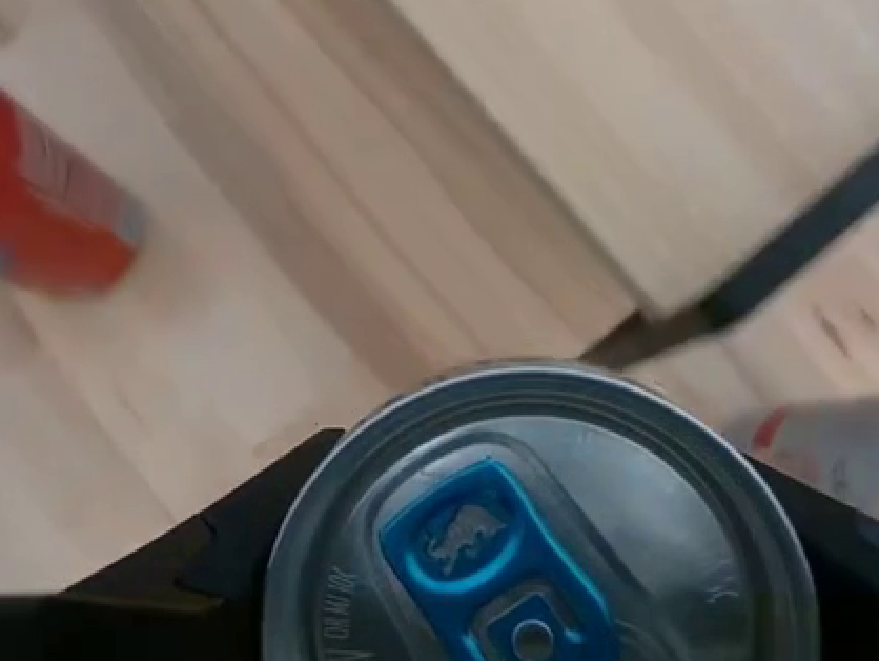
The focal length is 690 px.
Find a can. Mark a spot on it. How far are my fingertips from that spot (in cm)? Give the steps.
Where the fingertips would meet: pixel (513, 455), depth ≈ 10.9 cm
Can: pixel (539, 552), depth ≈ 6.8 cm
Ahead = object depth - fingertip depth = 6.8 - 10.9 = -4.1 cm
Right of the fingertips ≈ -0.1 cm
Down from the fingertips ≈ 0.3 cm
Distance = sqrt(ahead^2 + right^2 + down^2) = sqrt((-4.1)^2 + (-0.1)^2 + 0.3^2) = 4.1 cm
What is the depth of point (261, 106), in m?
0.347
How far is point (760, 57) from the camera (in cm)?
19.9
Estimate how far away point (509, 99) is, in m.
0.195
